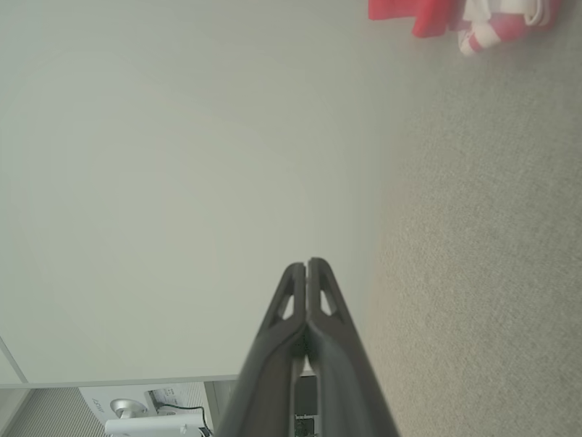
Operator: From the camera, how far is the spot at pixel column 362, row 64 in centimetres?
Robot: ~64.5cm.
Operator: Which is the more distant of the spot at pixel column 273, row 43 and the spot at pixel column 68, row 345?
Robot: The spot at pixel column 68, row 345.
Operator: Report the depth difference of the spot at pixel column 99, row 21 with respect to the spot at pixel column 558, row 283. [centimetres]
Robot: ~48.2cm.
Operator: Could you tell me how far apart the spot at pixel column 362, row 64 and the spot at pixel column 273, row 43 really are in centimetres?
Robot: ~16.0cm.
Operator: Give me the depth of the spot at pixel column 140, row 19. [centimetres]
Robot: ~62.5cm.
Operator: Does the spot at pixel column 230, row 175 sit beyond the 130cm mark from the camera? Write 1 for yes and 0 for no.
Robot: 0
